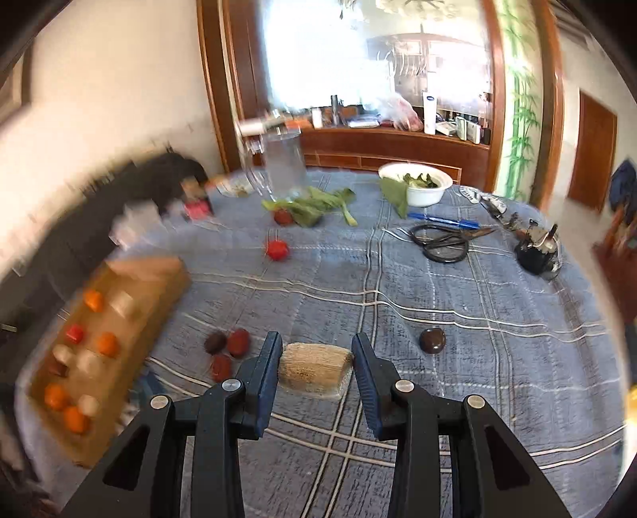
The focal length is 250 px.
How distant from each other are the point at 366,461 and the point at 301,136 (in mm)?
1109

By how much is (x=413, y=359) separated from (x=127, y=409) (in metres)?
0.29

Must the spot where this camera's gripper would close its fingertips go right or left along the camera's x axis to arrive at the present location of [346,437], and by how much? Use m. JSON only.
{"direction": "right", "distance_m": 0.024}

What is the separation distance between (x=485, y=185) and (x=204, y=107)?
5.773 ft

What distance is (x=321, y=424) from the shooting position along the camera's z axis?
17.2 cm

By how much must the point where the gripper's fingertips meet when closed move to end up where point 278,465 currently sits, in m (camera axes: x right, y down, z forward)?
(-0.029, 0.112, 0.018)

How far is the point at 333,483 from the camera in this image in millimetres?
132

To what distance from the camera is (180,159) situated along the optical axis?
3.736 feet

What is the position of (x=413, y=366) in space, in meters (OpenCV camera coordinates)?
(0.090, 0.084, 0.199)

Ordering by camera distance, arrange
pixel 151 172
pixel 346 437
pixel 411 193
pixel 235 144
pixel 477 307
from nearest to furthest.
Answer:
pixel 346 437, pixel 477 307, pixel 411 193, pixel 151 172, pixel 235 144

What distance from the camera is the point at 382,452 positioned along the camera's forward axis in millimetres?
147

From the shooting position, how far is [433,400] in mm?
66

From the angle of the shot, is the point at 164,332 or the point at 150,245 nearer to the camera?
the point at 164,332

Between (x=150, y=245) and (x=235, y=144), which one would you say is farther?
(x=235, y=144)

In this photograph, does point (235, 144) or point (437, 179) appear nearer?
point (437, 179)

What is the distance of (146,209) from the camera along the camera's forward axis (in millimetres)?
782

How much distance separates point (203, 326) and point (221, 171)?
1.62 meters

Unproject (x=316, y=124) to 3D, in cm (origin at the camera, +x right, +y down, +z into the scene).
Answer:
(0.7, -66.0, 93.1)

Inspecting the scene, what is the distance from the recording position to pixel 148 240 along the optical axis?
1.406 ft

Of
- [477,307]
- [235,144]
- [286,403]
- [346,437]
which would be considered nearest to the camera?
[346,437]

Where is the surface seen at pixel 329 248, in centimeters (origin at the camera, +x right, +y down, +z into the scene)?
(1.9, -3.6, 32.8)

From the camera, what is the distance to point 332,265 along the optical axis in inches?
12.52

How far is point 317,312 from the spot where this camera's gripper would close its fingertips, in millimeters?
135

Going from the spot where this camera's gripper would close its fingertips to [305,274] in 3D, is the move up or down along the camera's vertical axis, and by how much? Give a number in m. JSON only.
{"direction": "up", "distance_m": 0.037}

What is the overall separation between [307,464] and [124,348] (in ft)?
0.86

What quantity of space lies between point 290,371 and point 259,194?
1.666 feet

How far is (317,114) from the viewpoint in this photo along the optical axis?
903 mm
